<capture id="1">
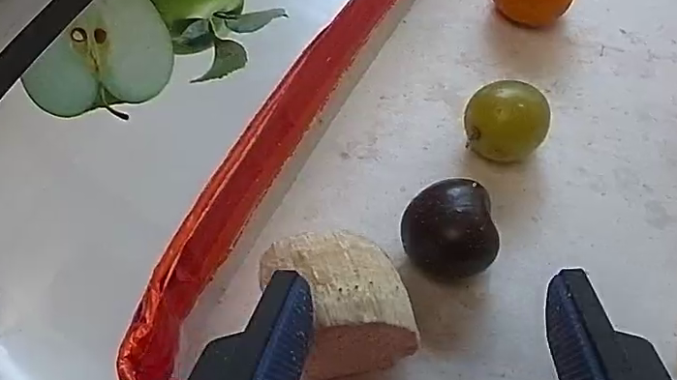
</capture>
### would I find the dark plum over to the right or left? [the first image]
right

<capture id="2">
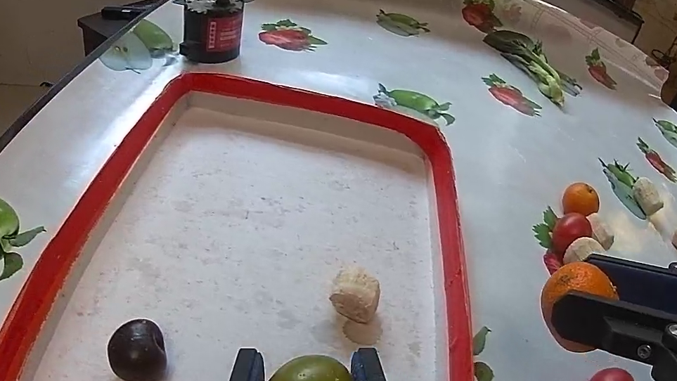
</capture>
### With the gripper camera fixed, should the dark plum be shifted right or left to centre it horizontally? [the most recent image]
right

